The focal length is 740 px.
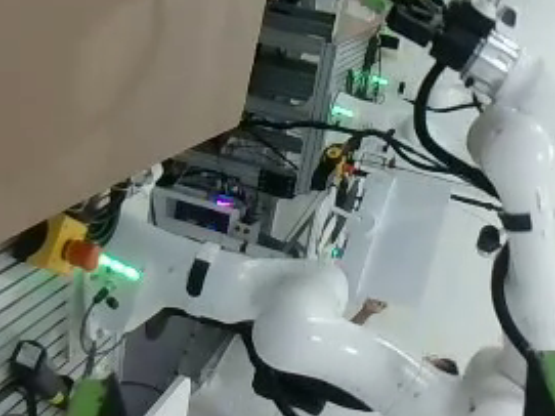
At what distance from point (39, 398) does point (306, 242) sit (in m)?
2.074

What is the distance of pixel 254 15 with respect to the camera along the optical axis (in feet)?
3.829

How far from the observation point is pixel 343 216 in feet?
10.817

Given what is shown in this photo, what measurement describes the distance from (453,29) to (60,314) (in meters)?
0.712

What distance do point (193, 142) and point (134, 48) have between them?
284mm

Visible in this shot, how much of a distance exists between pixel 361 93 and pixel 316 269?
202.0cm

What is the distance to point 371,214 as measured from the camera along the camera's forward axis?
3486mm

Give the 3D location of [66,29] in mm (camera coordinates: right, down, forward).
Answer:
(-198, -165, 663)

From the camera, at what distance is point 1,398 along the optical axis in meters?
0.993

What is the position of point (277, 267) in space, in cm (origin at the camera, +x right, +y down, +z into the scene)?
(0.0, 9.1, 113.1)

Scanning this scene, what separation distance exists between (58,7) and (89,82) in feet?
0.357

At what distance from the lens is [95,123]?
2.530ft

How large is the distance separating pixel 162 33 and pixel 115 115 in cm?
12.5

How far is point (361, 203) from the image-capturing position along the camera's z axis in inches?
136.95

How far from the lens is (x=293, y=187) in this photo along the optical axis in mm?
2888

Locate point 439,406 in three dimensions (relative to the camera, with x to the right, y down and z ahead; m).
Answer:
(0.243, 0.300, 1.076)

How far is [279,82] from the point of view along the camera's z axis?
3.273 metres

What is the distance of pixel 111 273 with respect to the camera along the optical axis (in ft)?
3.681
